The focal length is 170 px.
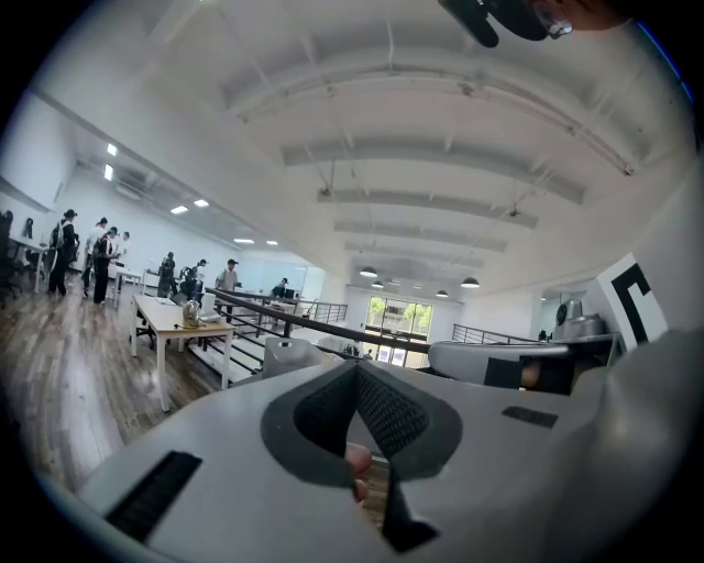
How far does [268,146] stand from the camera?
2221 millimetres

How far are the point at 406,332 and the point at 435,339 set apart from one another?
143.7cm

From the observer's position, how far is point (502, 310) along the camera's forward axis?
4630mm

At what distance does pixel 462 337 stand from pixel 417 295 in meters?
2.830

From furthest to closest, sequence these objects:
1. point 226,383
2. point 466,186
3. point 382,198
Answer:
point 382,198, point 466,186, point 226,383

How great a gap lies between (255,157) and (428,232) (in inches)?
186.10

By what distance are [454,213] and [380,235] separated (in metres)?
2.463

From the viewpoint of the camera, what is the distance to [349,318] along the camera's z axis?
741.6 centimetres

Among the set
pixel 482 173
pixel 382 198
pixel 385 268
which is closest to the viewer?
pixel 482 173

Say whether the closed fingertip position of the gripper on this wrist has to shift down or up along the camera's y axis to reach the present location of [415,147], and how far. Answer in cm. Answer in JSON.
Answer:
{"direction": "up", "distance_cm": 207.1}

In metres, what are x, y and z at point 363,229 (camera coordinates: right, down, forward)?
(0.292, -1.611, 5.179)

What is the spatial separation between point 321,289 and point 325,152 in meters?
4.245

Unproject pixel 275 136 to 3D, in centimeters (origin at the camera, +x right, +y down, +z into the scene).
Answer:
(-131.1, -237.4, 209.3)

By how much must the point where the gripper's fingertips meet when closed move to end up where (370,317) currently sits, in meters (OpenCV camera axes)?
(0.693, 1.645, 7.158)

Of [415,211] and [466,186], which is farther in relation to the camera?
[415,211]

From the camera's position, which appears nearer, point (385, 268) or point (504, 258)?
point (504, 258)

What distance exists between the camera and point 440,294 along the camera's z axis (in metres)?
6.637

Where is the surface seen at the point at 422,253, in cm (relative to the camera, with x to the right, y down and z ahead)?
(254.2, -96.4, 585.6)

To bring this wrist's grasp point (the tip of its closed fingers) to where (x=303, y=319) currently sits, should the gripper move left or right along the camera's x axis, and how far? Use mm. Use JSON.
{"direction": "left", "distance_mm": 496}

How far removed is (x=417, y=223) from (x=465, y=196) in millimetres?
1660

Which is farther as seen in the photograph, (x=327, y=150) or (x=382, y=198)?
(x=382, y=198)

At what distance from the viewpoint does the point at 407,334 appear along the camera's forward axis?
277.23 inches

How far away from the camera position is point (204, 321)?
4.155ft

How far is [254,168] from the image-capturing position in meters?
2.147

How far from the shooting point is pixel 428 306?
23.190 feet

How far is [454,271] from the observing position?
6.402m

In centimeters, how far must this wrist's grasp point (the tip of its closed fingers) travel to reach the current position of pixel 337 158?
308.0
